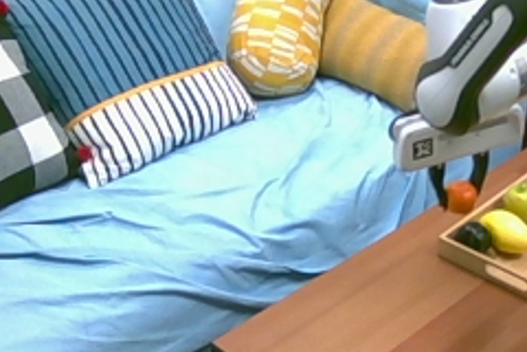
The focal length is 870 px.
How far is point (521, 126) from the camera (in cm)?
130.5
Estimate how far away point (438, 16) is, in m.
1.15
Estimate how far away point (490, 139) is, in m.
1.30
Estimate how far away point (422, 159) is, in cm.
128.3
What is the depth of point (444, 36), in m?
1.16
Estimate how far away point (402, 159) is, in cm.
127.2
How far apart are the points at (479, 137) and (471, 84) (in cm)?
25.5
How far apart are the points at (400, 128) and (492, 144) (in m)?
0.15
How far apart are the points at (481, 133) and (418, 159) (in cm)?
10.4
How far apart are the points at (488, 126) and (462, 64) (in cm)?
26.1
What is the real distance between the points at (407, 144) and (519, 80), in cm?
21.2
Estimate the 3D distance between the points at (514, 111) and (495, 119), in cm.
3.2
